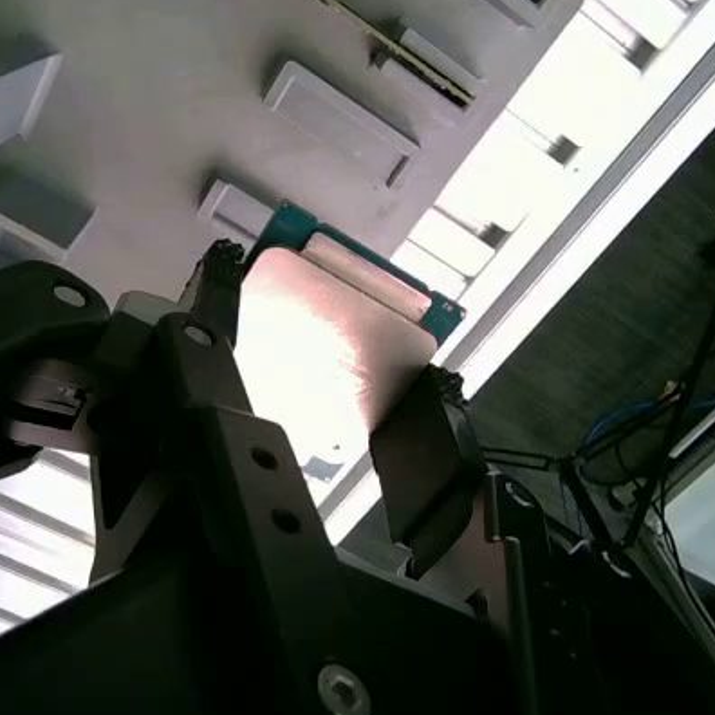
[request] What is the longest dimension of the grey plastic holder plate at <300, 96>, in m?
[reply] Approximately 0.06 m.
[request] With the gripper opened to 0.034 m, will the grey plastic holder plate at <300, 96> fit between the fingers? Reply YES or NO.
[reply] YES.
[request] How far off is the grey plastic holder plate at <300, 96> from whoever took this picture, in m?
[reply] Approximately 0.24 m.
